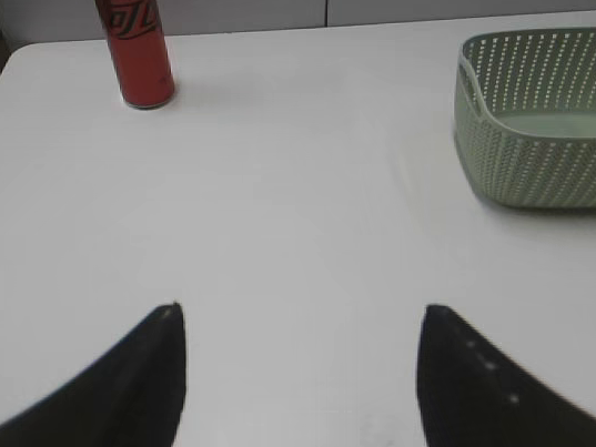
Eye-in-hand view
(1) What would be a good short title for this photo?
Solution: Red can and green basket
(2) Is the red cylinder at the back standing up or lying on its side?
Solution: It is standing upright.
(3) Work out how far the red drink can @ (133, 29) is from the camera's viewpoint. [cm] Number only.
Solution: 50.0
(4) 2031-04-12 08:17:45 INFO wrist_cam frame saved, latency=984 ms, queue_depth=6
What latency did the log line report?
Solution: 984 ms
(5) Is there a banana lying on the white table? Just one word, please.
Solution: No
